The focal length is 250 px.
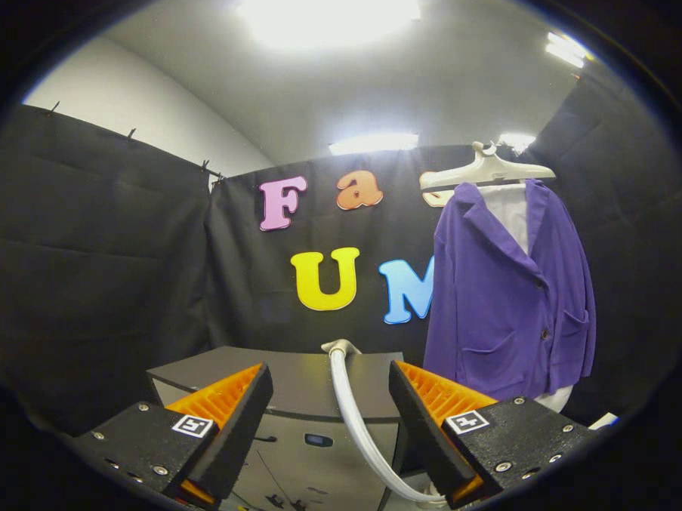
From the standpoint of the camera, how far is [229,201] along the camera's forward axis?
1.203 m

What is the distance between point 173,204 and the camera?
3.200ft

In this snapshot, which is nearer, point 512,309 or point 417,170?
point 512,309

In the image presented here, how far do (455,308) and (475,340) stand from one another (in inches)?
3.50

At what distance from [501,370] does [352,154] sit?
127.6 cm

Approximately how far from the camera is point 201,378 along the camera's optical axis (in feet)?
1.286

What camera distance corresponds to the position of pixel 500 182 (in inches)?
19.35

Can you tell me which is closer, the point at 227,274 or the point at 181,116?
the point at 227,274

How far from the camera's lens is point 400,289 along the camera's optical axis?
0.996m

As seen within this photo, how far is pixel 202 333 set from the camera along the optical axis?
982 mm

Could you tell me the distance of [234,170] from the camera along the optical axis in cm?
205.2

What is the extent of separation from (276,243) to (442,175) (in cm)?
84.9

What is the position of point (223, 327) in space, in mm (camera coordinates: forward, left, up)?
(1037, 554, -395)

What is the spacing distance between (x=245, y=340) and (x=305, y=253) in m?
0.551

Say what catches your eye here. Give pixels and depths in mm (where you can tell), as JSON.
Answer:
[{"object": "pale hanger", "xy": [486, 172]}, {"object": "purple jacket", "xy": [509, 289], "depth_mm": 417}, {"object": "pale hose", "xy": [358, 425]}]

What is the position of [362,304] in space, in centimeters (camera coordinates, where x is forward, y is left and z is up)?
(103.8, -9.2, -24.1)

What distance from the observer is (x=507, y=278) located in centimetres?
42.2
